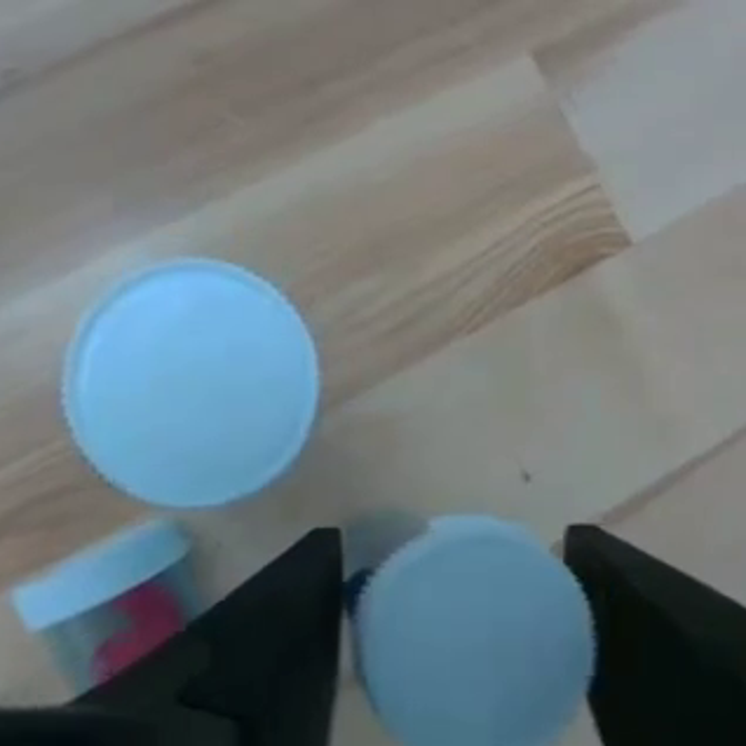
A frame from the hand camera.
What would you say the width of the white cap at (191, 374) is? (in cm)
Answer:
2.5
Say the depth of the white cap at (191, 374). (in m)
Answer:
0.076
